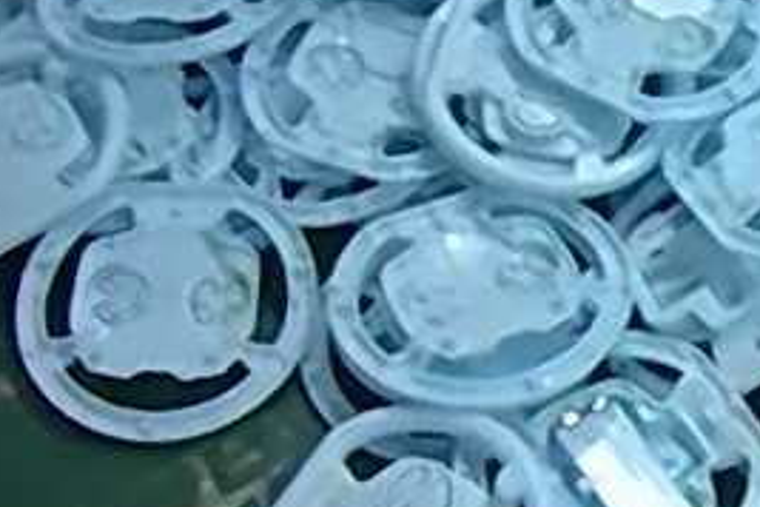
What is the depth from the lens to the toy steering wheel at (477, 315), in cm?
58.9
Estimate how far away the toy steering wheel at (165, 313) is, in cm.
61.0
